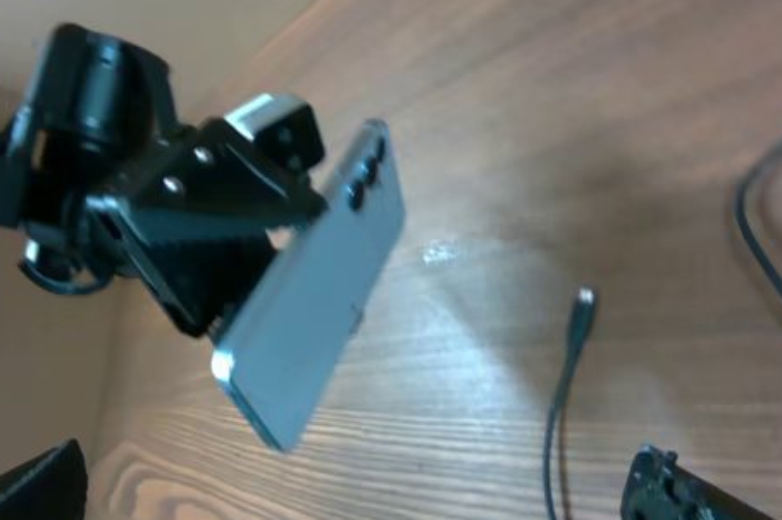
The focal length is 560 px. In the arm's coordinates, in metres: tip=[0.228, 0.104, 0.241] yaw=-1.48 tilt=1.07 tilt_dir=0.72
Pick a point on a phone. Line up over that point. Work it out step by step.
Phone: pixel (290, 328)
Spot straight below the gripper: (758, 484)
Gap right in the picture ≈ -0.094 m
Gap up in the picture ≈ 0.055 m
Picture right, in the arm's axes = (cos(yaw), sin(yaw)) = (cos(-1.48), sin(-1.48)) = (0.091, -0.996)
Picture up, in the arm's axes = (-sin(yaw), cos(yaw)) = (0.996, 0.091)
Move = gap right × picture right + gap up × picture up = -0.094 × (0.091, -0.996) + 0.055 × (0.996, 0.091) = (0.046, 0.099) m
Goal = tip + move = (0.228, 0.104) + (0.046, 0.099) = (0.274, 0.203) m
Distance to move = √(0.046² + 0.099²) = 0.109 m
Lined up before the move (within 0.02 m)? 0.109 ≥ 0.02, so no
